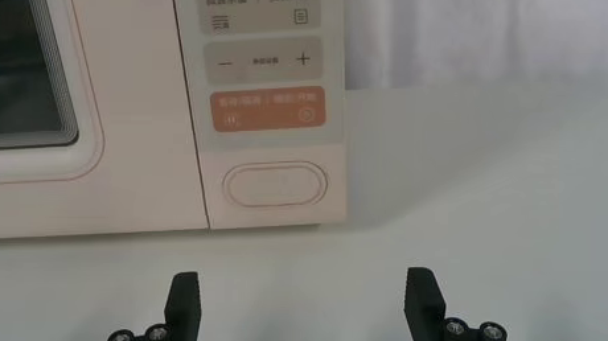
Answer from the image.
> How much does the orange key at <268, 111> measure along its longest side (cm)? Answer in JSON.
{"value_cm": 5.9}
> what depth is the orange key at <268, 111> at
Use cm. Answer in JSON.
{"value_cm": 27.3}
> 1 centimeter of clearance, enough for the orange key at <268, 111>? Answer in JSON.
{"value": false}
